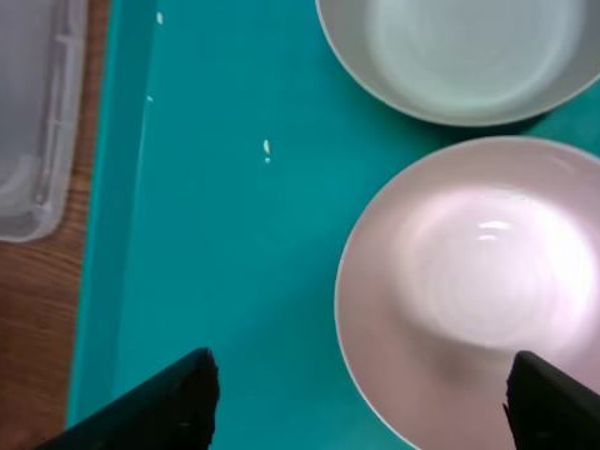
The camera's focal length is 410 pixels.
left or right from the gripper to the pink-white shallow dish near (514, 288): right
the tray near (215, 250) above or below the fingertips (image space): above
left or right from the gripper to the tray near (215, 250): left
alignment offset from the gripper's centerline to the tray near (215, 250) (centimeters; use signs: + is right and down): [-7.8, 3.1]
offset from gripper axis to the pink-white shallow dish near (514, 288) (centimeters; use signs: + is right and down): [6.6, 2.8]
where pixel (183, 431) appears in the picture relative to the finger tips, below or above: below
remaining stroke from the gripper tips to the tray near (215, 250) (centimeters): 11.7
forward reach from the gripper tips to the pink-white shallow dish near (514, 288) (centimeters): 7.7
